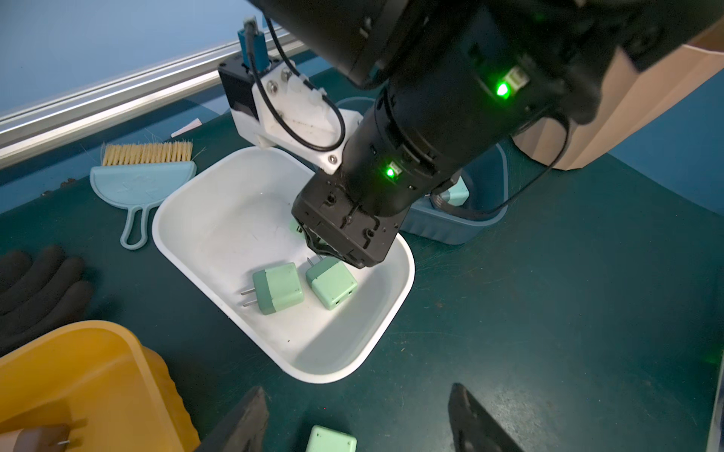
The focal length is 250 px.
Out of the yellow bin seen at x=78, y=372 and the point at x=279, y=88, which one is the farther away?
The yellow bin seen at x=78, y=372
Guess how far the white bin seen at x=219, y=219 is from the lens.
0.303 metres
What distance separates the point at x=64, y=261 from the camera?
0.257 metres
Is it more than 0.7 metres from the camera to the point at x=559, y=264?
No
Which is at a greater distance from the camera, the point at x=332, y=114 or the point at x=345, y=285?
The point at x=345, y=285
